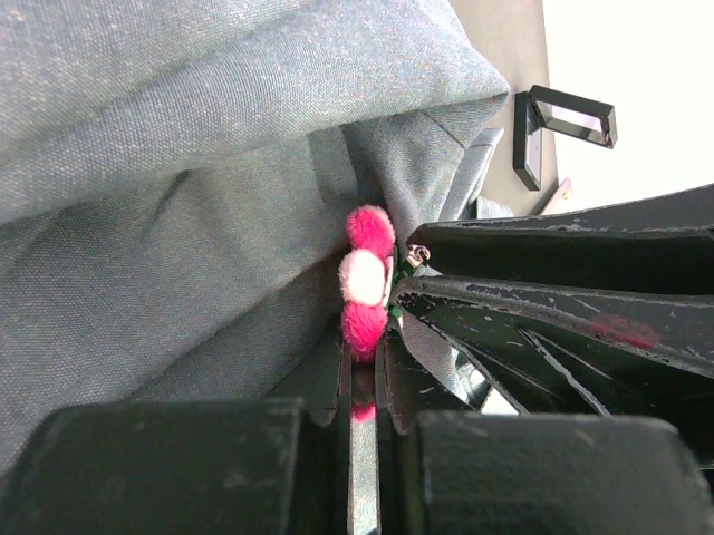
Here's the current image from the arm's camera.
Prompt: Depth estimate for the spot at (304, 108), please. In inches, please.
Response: Around 3.4 in.

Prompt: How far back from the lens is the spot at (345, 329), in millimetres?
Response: Roughly 116 mm.

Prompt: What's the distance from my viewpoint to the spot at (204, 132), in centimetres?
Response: Its depth is about 7.1 cm.

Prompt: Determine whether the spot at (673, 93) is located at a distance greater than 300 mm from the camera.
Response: Yes.

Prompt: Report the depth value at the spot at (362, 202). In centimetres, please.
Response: The depth is 15.5 cm.

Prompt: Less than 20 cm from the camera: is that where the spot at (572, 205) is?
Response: No.

